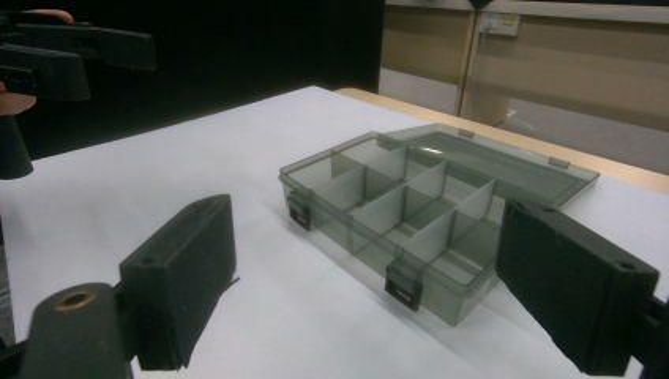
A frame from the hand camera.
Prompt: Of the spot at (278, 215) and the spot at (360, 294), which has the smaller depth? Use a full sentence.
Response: Of the spot at (278, 215) and the spot at (360, 294), the shallower in depth is the spot at (360, 294).

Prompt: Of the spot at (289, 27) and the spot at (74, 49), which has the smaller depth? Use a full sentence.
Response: Of the spot at (289, 27) and the spot at (74, 49), the shallower in depth is the spot at (74, 49).

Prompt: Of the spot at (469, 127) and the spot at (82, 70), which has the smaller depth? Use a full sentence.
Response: Of the spot at (469, 127) and the spot at (82, 70), the shallower in depth is the spot at (82, 70).

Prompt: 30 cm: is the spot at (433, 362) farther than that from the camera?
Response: no

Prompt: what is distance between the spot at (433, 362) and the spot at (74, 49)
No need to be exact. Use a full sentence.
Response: The distance of the spot at (433, 362) from the spot at (74, 49) is about 32 cm.

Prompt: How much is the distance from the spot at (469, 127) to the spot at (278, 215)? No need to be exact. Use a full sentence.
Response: The distance of the spot at (469, 127) from the spot at (278, 215) is about 37 cm.

